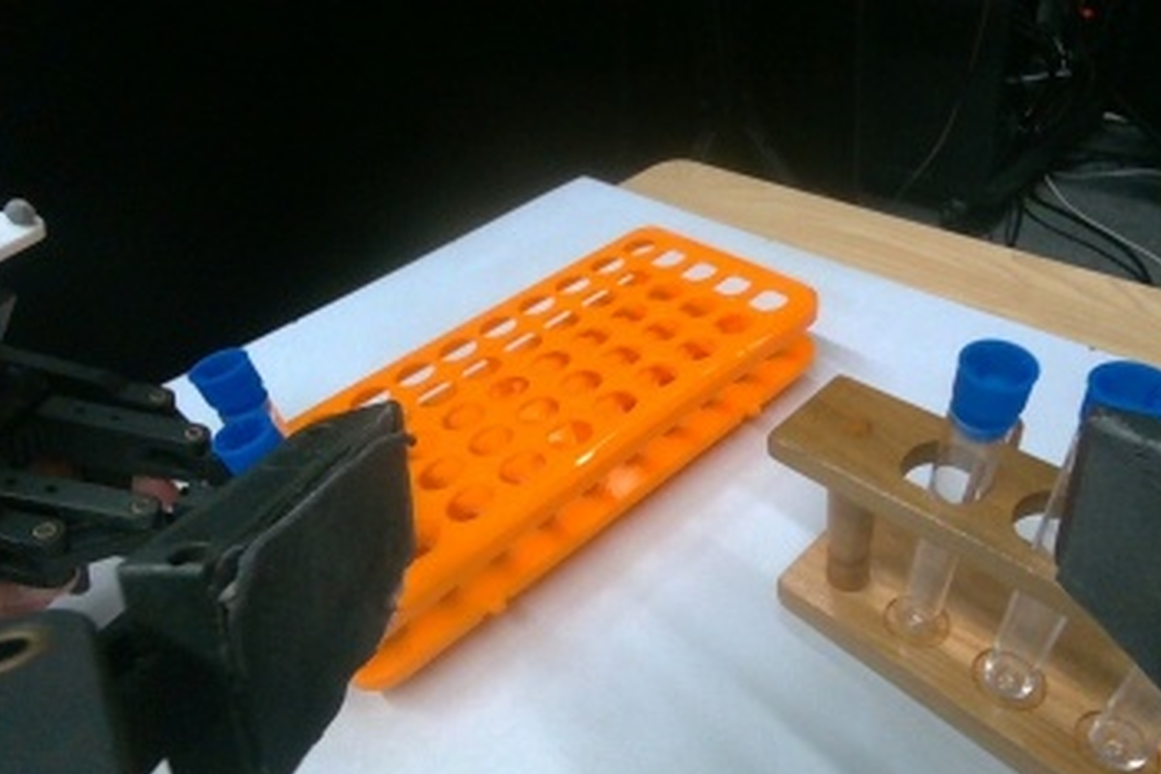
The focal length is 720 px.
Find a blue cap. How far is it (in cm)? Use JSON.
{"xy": [1000, 372], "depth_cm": 15.5}
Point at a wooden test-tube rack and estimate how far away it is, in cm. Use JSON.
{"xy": [858, 438], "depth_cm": 19.7}
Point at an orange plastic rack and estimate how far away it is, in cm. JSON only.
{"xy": [570, 395], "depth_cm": 29.1}
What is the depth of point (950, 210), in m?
1.576
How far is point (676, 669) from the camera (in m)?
0.246
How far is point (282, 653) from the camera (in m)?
0.064
